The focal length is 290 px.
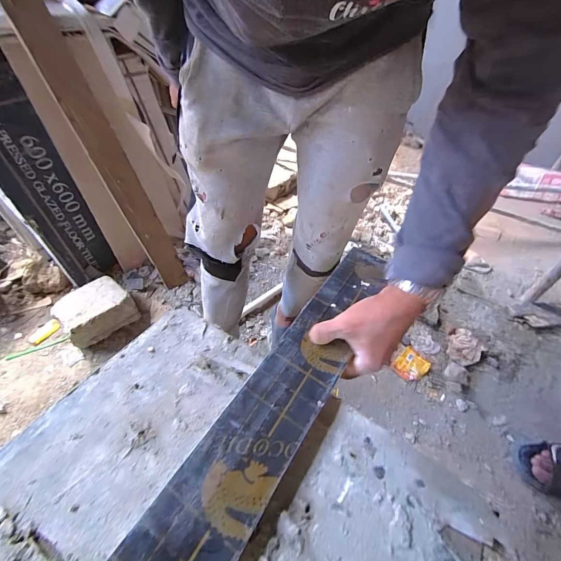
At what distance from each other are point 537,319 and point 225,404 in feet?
4.054

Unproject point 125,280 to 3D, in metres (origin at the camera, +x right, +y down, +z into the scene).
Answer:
(-0.578, 0.000, 1.069)

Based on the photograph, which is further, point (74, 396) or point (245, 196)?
point (245, 196)

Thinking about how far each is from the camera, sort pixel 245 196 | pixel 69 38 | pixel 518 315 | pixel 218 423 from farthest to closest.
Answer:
pixel 518 315
pixel 69 38
pixel 245 196
pixel 218 423

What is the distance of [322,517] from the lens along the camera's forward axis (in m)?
0.255

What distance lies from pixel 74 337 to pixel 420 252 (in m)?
0.902

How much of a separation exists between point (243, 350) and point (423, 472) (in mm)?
225

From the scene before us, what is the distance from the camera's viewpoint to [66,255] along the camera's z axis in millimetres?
962

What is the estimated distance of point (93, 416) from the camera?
29.7 centimetres

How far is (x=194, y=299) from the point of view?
103.5 centimetres

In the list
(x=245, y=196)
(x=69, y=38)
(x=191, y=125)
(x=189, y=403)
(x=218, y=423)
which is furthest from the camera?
(x=69, y=38)

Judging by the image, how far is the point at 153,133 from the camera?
1.102 m

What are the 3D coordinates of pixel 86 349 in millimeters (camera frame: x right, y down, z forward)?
(-571, 201, 840)

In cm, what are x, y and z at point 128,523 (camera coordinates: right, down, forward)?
(-12.8, 20.4, 23.9)

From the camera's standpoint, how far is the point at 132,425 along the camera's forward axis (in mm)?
292

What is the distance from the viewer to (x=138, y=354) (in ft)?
1.145

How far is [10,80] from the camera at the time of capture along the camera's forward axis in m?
0.816

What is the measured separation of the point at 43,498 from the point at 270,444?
20.1 cm

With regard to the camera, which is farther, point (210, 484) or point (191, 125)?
point (191, 125)

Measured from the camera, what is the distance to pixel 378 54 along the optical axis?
0.372 meters

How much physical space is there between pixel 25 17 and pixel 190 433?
106.5 centimetres

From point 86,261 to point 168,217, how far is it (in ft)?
1.150

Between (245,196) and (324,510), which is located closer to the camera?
(324,510)
